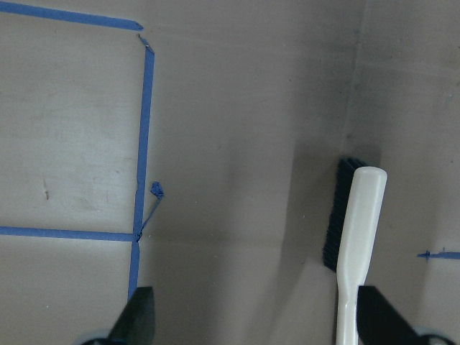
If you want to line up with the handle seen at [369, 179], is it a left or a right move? right
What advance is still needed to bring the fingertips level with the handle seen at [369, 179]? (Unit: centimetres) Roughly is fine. about 21 centimetres
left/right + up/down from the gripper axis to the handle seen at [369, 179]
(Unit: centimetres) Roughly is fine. right 14 centimetres, then up 3 centimetres
